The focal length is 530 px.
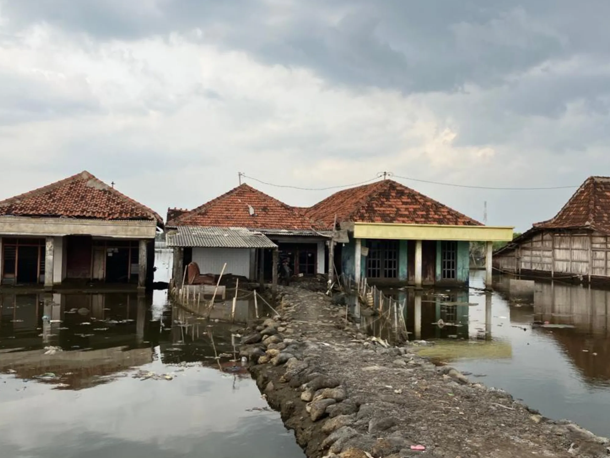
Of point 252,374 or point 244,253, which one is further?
point 244,253

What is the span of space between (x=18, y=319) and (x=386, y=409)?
13.0 metres

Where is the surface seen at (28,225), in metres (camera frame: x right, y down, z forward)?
(-11.70, -0.15, 22.42)

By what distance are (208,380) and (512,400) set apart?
5.57 metres

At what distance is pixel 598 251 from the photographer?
29.9 metres

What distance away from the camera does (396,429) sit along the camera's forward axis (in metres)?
6.86

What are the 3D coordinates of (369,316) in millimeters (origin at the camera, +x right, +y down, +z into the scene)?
(2162, 2943, 17899)

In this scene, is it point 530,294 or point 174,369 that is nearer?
point 174,369

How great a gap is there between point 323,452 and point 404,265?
21.2m

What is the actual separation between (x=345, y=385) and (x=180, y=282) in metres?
13.8

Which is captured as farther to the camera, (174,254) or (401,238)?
(401,238)

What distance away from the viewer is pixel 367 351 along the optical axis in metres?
11.6

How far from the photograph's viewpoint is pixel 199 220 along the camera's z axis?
24985 mm

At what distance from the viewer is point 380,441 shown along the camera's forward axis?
6.32m

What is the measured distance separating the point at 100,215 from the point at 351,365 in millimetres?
17486

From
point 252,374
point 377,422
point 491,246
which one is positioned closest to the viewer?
point 377,422

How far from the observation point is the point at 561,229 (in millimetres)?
32103

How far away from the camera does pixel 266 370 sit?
10.8 meters

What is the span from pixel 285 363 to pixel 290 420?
260 centimetres

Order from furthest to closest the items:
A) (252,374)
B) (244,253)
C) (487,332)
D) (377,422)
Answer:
(244,253), (487,332), (252,374), (377,422)

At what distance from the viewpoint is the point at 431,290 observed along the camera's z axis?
2580 centimetres

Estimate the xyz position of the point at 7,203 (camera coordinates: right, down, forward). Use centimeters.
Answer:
(-1333, -115, 2377)

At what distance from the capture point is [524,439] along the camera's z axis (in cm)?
660
